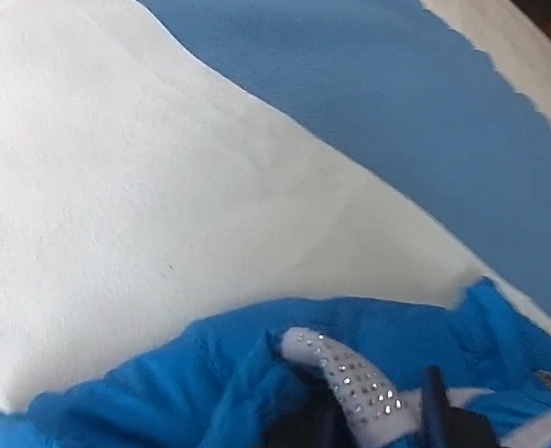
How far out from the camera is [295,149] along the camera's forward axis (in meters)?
0.223

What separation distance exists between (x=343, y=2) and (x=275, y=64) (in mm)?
138

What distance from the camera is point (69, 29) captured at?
0.193 meters

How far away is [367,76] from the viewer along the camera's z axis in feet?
0.949

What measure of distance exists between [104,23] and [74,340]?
0.166 m

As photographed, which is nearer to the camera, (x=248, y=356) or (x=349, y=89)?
(x=248, y=356)

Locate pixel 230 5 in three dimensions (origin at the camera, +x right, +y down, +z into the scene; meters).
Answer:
(-0.037, -0.146, 0.259)

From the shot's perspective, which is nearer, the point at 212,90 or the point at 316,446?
the point at 316,446

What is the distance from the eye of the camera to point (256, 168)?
8.10 inches

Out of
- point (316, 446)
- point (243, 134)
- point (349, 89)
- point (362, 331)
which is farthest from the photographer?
point (349, 89)

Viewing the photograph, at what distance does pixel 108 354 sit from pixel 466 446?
121mm

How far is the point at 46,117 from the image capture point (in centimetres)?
16.9

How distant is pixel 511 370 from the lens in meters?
0.180

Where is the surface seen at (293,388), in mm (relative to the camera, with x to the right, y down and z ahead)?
(4, 52, 127)

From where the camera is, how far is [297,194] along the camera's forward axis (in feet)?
0.688

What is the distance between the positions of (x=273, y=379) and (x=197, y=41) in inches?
7.51

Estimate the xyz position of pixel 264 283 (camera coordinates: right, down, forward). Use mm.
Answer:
(-5, 25, 179)

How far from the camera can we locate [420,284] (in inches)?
8.62

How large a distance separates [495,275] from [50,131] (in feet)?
0.886

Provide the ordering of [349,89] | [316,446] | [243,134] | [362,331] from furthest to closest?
[349,89] → [243,134] → [362,331] → [316,446]

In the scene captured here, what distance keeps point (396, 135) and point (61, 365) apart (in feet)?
0.770

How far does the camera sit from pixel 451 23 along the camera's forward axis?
439 millimetres
